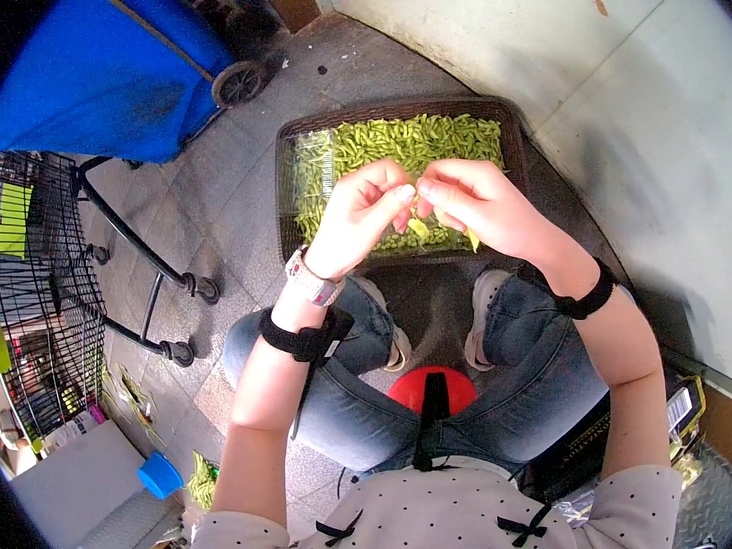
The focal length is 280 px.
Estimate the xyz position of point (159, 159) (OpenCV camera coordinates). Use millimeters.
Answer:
(-922, -509, 917)

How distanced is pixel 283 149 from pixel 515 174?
0.627 metres

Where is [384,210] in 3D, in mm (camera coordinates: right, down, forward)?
(13, -47, 206)

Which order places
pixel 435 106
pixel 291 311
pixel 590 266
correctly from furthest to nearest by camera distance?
pixel 435 106 → pixel 291 311 → pixel 590 266

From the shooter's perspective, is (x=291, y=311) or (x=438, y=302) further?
(x=438, y=302)

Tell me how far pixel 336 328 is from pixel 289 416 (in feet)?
0.377

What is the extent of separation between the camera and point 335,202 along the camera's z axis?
21.8 centimetres

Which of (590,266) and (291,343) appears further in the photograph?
(291,343)

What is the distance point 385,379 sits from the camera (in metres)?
0.762

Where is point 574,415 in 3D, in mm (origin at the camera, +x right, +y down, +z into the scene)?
(296, 204, 283)

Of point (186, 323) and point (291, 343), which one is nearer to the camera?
point (291, 343)

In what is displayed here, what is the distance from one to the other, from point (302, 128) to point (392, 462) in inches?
31.24

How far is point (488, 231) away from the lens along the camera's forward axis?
18.5 cm

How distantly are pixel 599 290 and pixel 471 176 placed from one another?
0.149 meters

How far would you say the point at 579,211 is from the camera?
0.632 metres

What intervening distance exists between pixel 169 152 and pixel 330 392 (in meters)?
1.173

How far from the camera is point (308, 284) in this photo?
23.8 cm

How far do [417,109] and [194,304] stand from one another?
96.7 cm

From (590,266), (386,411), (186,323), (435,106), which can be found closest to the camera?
(590,266)

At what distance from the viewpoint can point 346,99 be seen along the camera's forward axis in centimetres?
73.1

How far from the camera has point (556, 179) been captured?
0.642 metres

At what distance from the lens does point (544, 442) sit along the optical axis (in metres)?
0.316

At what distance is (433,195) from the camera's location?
0.184m
